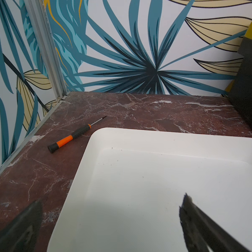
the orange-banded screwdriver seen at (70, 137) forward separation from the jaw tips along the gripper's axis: 0.185 m
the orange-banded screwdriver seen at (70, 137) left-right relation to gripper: Left
